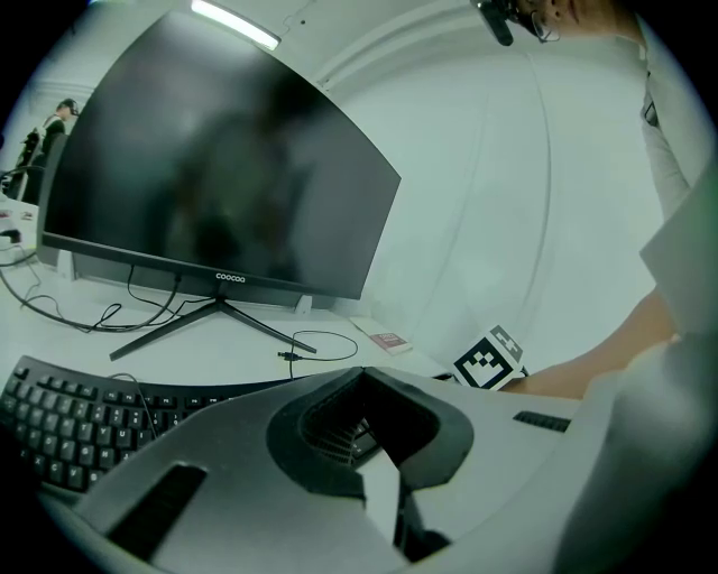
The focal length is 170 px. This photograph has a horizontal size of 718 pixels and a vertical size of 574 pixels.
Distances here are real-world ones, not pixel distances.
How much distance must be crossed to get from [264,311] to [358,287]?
0.791 ft

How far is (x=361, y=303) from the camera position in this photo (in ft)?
2.028

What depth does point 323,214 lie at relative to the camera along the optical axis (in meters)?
0.293

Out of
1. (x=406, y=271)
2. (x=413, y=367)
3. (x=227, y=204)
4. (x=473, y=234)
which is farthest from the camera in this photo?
(x=406, y=271)

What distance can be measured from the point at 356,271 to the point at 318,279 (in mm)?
106

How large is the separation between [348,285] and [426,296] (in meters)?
0.311

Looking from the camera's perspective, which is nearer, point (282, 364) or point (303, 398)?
point (303, 398)

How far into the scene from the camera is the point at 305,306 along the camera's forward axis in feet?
1.518

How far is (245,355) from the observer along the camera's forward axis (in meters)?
0.223

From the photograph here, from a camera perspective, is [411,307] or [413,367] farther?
[411,307]

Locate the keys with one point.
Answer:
(66, 432)

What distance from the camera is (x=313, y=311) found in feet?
1.702

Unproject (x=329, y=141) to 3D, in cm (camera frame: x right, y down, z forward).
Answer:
(-5.4, -25.6, 24.2)

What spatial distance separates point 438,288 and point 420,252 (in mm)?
154

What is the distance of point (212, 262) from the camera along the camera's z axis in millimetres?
192

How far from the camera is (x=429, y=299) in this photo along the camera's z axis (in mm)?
560

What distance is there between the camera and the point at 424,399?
2.58 inches

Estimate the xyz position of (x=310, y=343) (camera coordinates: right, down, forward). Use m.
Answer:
(-0.105, 0.121, 0.342)
